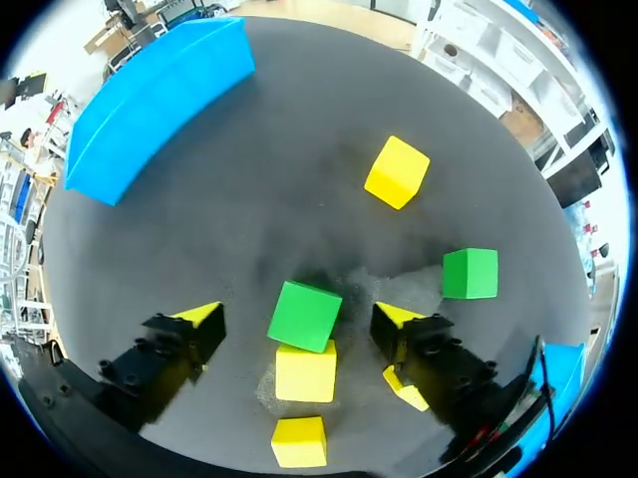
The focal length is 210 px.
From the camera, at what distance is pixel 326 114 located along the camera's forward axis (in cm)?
15.1

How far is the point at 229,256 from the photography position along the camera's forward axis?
130 millimetres

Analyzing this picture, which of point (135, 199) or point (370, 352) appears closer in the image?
point (370, 352)

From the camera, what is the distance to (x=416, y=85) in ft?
0.506

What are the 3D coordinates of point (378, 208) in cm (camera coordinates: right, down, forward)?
(4.6, -1.5, 12.9)

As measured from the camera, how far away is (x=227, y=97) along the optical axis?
16.8 cm

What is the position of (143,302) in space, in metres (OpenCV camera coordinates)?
(-0.135, 0.058, 0.128)

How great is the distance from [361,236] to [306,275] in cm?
4.1

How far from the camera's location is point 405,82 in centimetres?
15.6

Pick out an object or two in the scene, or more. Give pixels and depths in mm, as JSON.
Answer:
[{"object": "yellow cube", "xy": [304, 369], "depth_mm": 83}, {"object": "green cube", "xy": [304, 317], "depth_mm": 91}]

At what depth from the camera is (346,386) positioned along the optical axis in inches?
4.08

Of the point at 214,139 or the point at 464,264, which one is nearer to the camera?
the point at 464,264

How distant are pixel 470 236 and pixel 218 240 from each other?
6.95 inches

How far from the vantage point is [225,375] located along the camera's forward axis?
11.1 cm

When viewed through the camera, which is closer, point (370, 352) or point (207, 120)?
point (370, 352)

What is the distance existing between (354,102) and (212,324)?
0.619 ft

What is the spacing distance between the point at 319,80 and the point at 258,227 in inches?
5.96

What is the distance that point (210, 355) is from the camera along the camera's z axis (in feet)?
0.263
